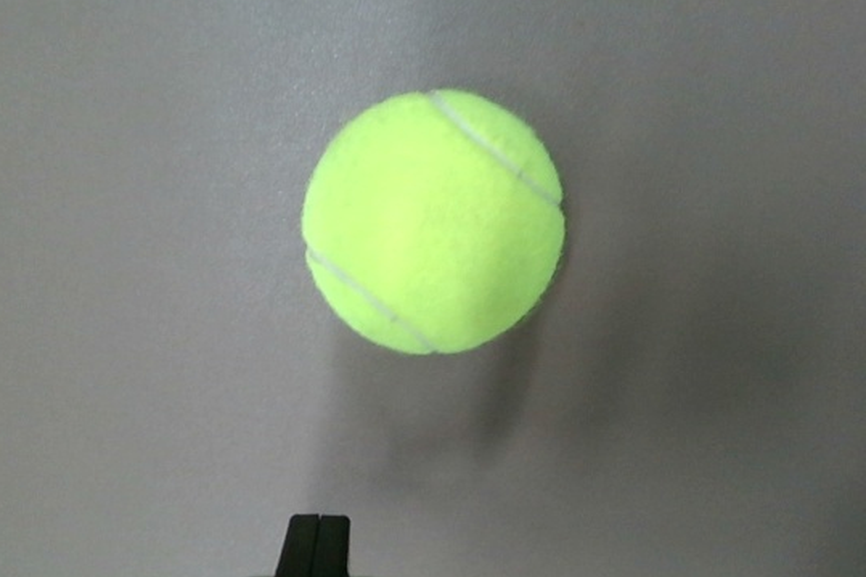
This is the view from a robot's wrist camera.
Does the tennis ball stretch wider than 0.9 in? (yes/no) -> Yes.
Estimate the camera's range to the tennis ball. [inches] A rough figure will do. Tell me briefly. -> The tennis ball sits about 5 in away.
